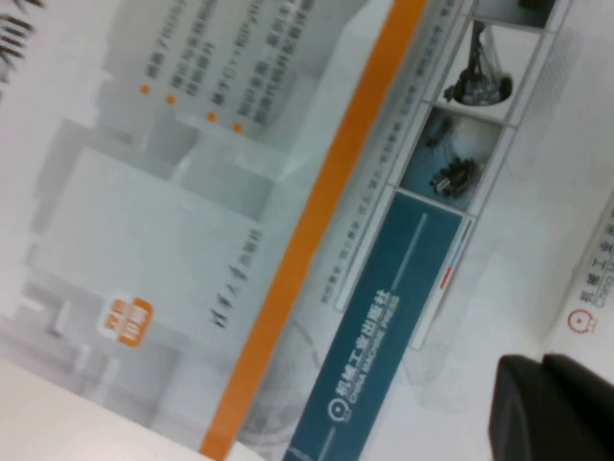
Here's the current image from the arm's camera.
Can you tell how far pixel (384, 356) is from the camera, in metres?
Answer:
Somewhere near 0.161m.
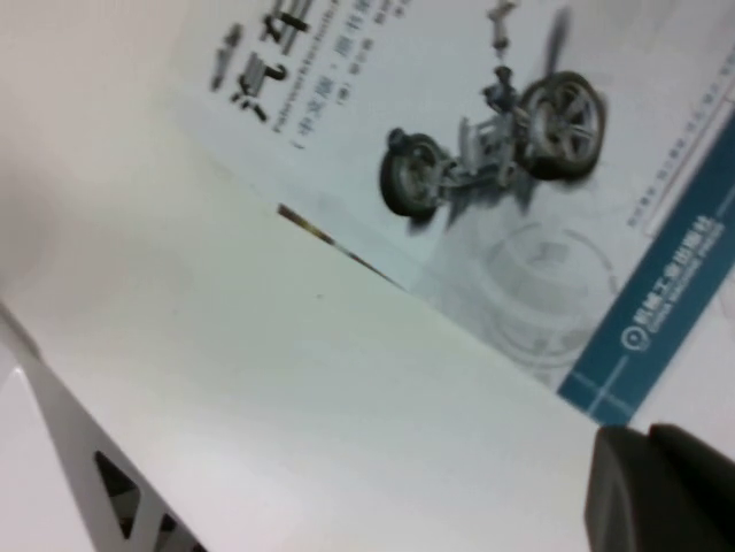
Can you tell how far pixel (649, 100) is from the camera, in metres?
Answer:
Somewhere near 0.192m.
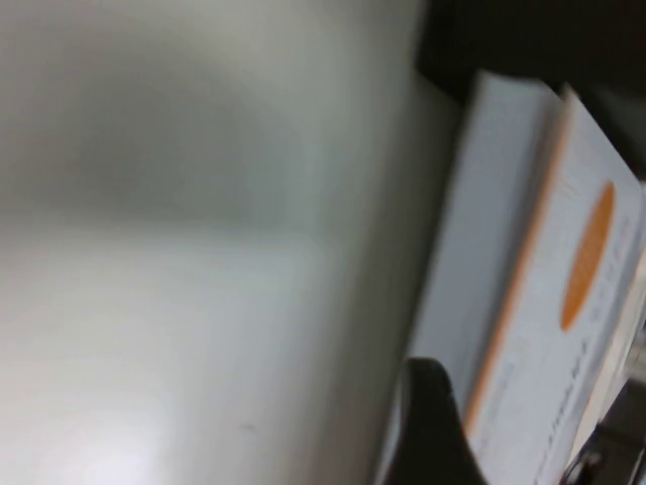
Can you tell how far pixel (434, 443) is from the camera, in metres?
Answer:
Somewhere near 0.080m.
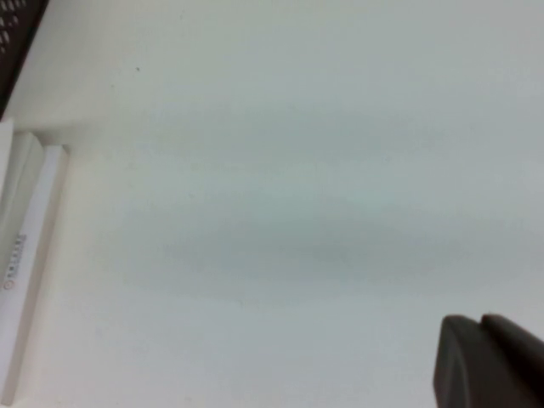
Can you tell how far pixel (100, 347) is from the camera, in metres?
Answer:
Somewhere near 0.322m.
